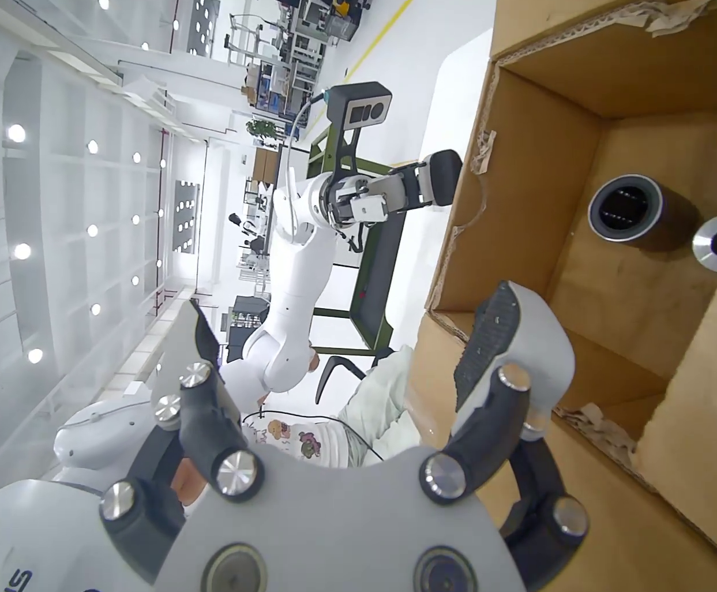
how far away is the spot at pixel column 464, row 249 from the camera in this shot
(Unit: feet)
About 0.9 feet.
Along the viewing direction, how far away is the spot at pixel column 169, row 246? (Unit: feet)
Close to 20.6 feet.
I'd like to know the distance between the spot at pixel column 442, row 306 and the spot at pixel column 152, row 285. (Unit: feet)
About 25.6 feet.
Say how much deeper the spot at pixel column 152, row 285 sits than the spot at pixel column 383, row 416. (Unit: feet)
Roughly 18.0 feet.
